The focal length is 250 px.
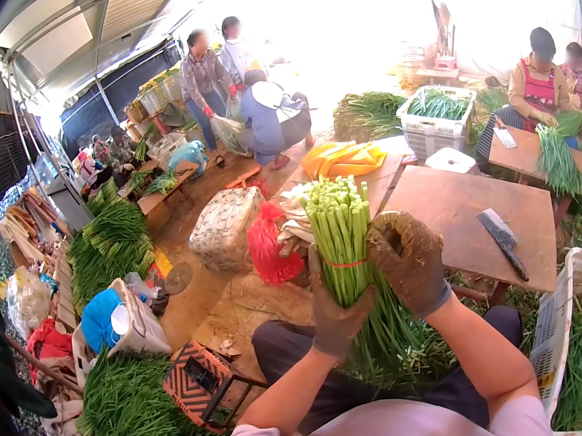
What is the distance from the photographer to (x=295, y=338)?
1.897 ft

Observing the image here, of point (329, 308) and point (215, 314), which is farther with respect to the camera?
point (215, 314)

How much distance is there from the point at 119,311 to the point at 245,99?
1.702 meters

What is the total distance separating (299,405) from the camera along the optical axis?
0.339 metres

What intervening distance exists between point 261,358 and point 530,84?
1953mm

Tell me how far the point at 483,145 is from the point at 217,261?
5.633ft

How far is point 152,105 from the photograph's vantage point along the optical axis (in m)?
2.656

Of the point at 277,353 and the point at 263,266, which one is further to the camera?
the point at 263,266

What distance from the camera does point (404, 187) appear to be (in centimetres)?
84.4

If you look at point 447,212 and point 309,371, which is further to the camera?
point 447,212

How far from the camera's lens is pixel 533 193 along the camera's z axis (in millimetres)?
562

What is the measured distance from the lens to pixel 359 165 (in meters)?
0.979

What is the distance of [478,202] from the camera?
66.0 centimetres

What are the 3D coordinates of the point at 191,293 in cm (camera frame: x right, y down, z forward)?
(-63.6, 46.9, 142.9)

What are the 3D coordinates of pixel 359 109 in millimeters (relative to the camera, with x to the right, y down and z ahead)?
(488, -802, 1657)

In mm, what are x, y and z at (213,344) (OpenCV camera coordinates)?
(-415, 644, 1118)

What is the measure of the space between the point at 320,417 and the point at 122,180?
3240 mm

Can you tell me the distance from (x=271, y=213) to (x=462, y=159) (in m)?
0.993

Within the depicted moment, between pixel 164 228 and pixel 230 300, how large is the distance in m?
1.109

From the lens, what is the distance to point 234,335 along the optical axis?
1124mm

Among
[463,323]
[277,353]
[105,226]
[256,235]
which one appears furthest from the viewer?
[105,226]

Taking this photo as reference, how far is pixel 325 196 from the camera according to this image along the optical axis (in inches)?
11.71

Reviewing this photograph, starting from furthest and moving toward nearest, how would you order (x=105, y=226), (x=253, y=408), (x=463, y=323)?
1. (x=105, y=226)
2. (x=253, y=408)
3. (x=463, y=323)
